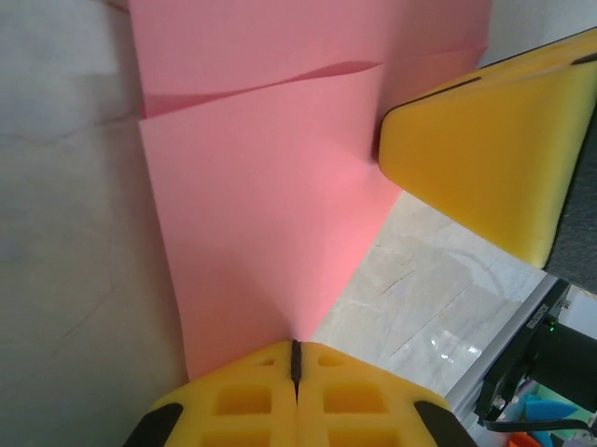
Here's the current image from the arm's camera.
the spot at pixel [451, 74] z distance from camera	10.0 centimetres
the spot at pixel [205, 214] z distance from camera	6.2 centimetres
the spot at pixel [450, 246] z distance from camera	14.5 centimetres
the spot at pixel [454, 45] z distance from camera	9.6 centimetres
the spot at pixel [105, 87] z distance from camera	4.6 centimetres
the spot at pixel [256, 369] z distance from camera	7.5 centimetres
